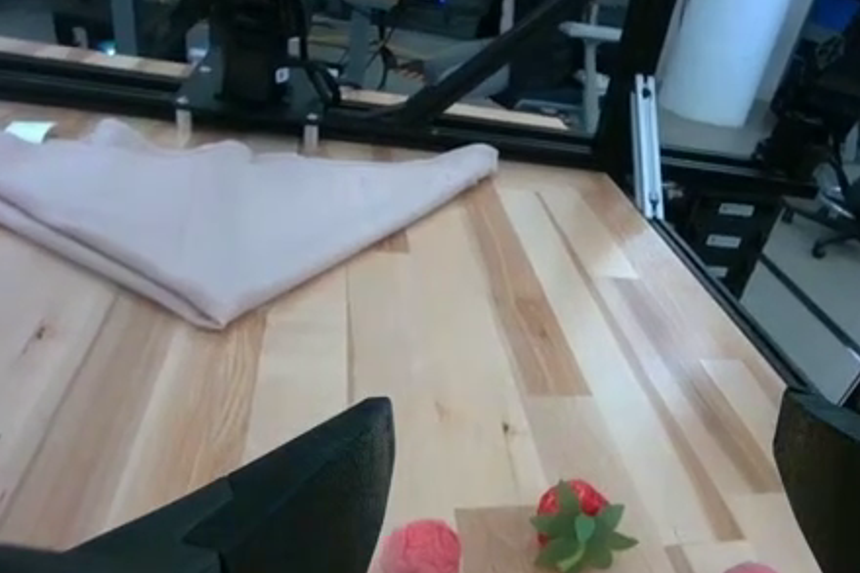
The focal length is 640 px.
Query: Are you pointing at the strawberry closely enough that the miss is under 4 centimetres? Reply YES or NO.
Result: NO.
